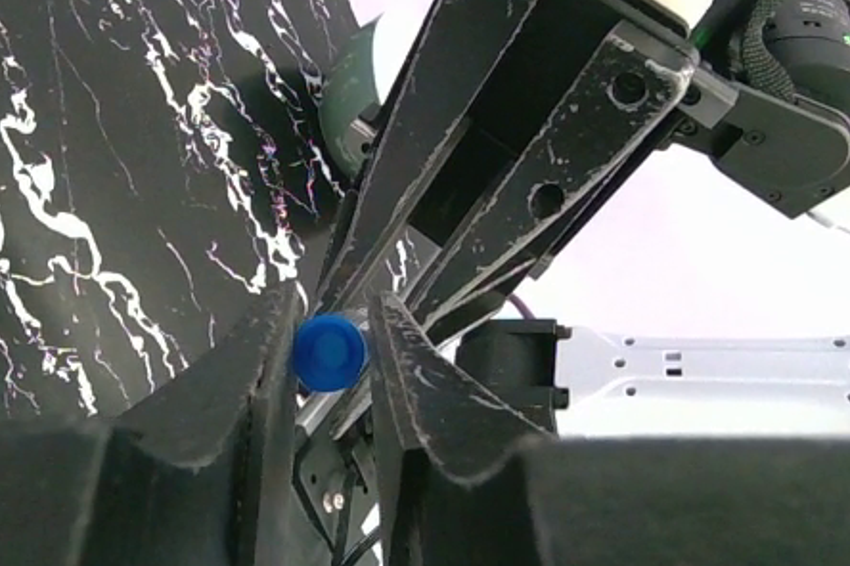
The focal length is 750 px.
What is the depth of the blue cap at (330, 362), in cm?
12.2
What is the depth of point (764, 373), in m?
0.404
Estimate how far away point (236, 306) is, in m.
0.461
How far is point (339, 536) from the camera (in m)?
0.469
